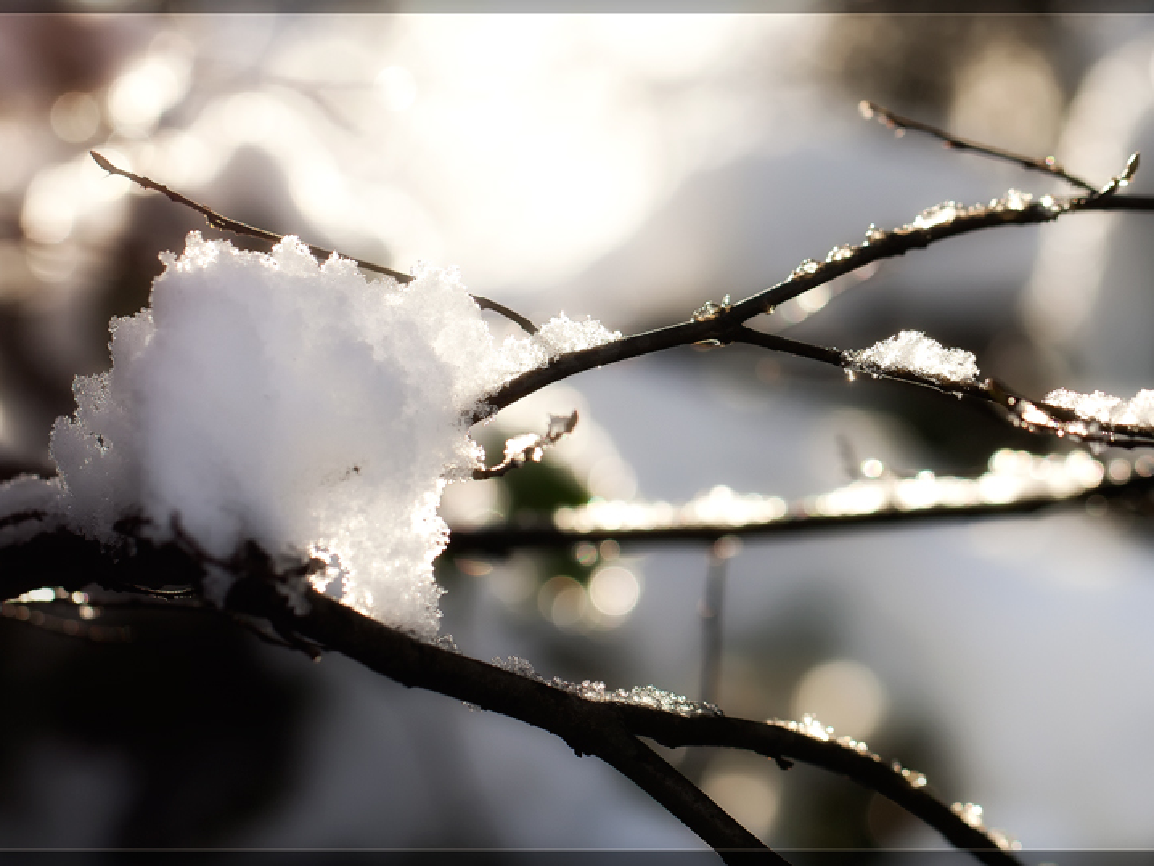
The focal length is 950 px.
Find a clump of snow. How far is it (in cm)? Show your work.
Position in the image: (293, 416)
Opposite edges: (57, 426), (611, 334)
Size in the image = sqrt((611 - 57)^2 + (426 - 334)^2) = 562 px
Physical size ≈ 9.5 cm
Depth = focal length * physical size / size in the image = 950 * 9.5 / 562 = 16.1 cm
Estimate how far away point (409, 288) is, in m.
0.170
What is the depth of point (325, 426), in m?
0.160
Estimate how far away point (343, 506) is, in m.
0.164
